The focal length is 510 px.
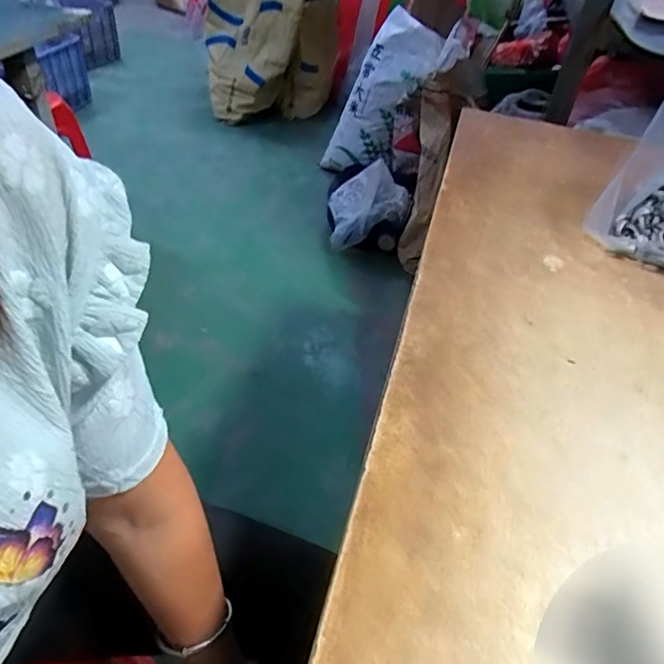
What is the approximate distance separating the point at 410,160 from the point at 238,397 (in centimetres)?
122.4

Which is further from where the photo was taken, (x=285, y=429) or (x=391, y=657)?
(x=285, y=429)

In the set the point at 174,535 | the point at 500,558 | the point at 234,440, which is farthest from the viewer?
the point at 234,440

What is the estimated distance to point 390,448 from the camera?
362 millimetres

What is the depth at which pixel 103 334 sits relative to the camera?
25.9cm

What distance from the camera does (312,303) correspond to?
160.4 cm

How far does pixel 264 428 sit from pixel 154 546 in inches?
35.26

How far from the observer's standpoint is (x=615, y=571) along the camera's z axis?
1.010 feet

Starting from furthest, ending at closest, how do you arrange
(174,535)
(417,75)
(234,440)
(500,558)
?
(417,75) → (234,440) → (174,535) → (500,558)

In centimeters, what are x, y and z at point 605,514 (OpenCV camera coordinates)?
(17.9, 12.0, 33.5)

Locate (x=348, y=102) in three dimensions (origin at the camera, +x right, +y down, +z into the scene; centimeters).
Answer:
(6.4, -88.5, 197.0)

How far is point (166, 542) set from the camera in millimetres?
377

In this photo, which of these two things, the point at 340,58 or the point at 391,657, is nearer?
the point at 391,657

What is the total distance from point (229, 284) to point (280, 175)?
0.799 m

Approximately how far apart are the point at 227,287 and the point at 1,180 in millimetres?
1383

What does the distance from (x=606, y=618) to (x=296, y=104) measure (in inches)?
102.30

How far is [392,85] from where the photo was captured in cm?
183.0

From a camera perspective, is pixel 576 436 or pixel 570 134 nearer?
pixel 576 436

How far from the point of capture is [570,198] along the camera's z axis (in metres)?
0.654

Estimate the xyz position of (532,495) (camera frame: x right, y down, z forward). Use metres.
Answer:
(0.135, 0.110, 0.343)

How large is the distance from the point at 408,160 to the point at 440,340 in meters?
1.725

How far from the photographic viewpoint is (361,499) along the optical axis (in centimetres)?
33.2

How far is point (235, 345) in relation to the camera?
1413 millimetres
